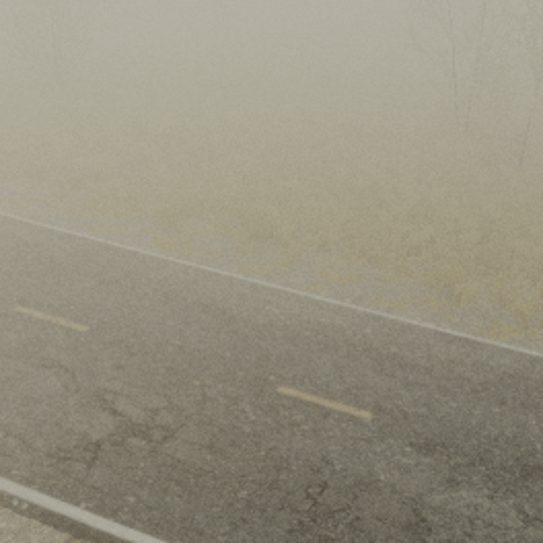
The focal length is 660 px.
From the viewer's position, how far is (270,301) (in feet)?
48.1

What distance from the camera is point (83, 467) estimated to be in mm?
10101

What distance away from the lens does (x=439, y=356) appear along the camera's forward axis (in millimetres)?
12797

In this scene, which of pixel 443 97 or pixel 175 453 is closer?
pixel 175 453

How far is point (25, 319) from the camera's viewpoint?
44.6 ft

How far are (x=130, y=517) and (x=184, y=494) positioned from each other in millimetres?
773

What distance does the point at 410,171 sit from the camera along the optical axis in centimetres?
2234

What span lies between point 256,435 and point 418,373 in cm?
350

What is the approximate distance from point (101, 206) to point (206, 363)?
844 centimetres

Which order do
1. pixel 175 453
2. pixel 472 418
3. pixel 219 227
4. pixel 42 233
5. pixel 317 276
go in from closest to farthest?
pixel 175 453 → pixel 472 418 → pixel 317 276 → pixel 42 233 → pixel 219 227

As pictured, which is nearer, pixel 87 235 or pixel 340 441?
pixel 340 441

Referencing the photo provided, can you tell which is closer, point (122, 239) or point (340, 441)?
point (340, 441)

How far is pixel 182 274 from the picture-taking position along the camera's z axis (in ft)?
51.5

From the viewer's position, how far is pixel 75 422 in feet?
36.0

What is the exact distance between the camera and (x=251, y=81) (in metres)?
34.7

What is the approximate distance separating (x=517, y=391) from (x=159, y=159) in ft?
52.8

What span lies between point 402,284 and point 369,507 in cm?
747

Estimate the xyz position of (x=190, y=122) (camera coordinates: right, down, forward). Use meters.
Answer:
(-3.13, -6.04, 27.73)

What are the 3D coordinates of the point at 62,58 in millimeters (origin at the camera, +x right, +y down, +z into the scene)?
(-8979, -9343, 30854)

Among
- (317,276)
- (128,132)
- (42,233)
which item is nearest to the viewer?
(317,276)
